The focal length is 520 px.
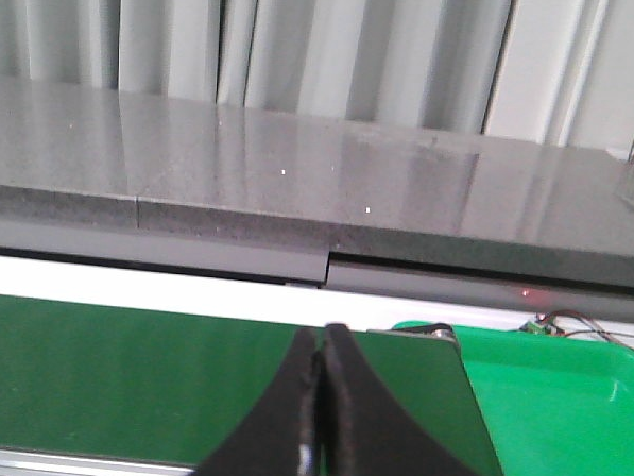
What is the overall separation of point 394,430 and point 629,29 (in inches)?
49.63

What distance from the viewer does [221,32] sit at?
1.070m

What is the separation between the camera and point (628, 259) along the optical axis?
1.978 ft

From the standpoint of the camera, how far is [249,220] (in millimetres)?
592

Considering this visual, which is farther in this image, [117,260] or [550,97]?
[550,97]

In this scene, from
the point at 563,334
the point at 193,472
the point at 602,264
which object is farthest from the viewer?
the point at 602,264

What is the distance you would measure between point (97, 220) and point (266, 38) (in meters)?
0.613

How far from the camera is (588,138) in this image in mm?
1163

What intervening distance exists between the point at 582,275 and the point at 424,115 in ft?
1.931

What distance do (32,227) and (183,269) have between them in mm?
175

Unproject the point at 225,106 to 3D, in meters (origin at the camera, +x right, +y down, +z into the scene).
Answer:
(-0.192, -0.276, 1.097)

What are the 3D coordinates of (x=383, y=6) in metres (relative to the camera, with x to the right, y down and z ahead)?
(0.135, -0.466, 1.048)

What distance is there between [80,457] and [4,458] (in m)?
0.042

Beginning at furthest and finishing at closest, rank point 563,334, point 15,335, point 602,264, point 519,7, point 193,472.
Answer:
point 519,7 > point 602,264 > point 563,334 > point 15,335 > point 193,472

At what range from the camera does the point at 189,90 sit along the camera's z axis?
3.642 ft

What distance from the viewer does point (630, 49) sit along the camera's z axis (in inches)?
42.74

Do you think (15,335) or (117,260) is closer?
(15,335)

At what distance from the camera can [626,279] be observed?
614mm

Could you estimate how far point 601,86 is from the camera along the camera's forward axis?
3.668ft

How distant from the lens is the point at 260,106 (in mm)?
1121

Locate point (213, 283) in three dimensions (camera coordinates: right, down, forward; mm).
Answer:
(-121, 53, 618)

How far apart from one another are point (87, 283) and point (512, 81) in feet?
3.089

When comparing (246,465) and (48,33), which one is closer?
(246,465)
